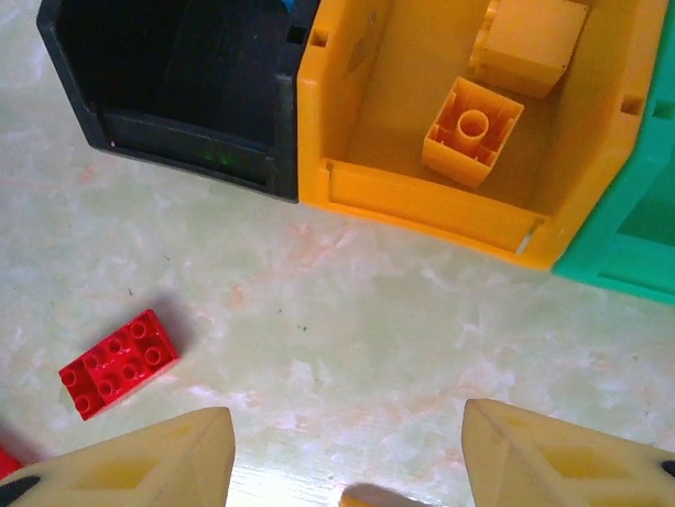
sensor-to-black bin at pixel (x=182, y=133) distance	21 cm
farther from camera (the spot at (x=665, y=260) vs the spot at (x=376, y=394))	the spot at (x=376, y=394)
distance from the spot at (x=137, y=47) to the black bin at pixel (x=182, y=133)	7 cm
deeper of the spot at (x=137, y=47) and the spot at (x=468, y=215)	the spot at (x=137, y=47)
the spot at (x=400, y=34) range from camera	24 cm
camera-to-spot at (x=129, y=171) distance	26 cm
